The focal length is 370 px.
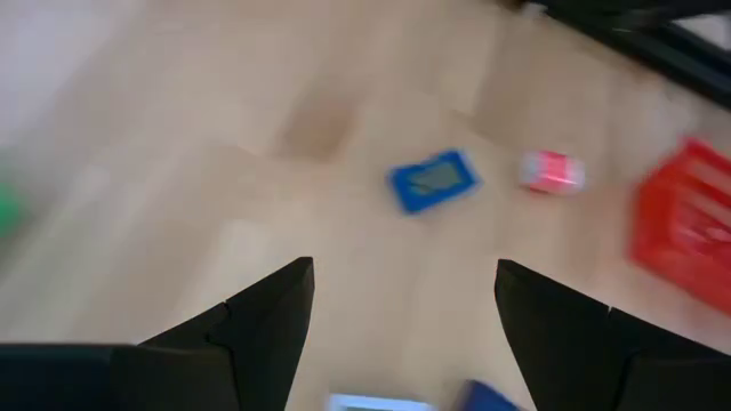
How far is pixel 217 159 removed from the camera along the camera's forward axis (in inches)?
10.22

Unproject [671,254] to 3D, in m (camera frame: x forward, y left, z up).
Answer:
(0.295, -0.244, -0.036)

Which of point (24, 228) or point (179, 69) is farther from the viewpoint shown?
point (179, 69)

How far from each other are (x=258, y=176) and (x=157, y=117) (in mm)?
82

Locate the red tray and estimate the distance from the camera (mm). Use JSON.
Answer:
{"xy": [684, 223], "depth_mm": 293}

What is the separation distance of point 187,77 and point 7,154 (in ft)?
0.39

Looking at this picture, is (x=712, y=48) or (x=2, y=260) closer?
(x=2, y=260)

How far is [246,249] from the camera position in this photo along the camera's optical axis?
0.24m

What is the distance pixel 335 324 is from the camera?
242 millimetres

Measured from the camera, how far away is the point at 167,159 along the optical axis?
25.0 centimetres

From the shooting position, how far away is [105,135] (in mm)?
245

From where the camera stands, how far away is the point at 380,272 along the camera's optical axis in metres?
0.26

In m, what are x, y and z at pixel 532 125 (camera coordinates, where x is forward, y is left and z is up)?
(0.354, -0.158, 0.081)

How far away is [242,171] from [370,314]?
0.13 meters

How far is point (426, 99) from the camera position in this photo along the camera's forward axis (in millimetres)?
330

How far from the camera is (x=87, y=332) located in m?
0.20

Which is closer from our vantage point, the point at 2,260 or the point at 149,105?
the point at 2,260

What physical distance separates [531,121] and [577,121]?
57mm
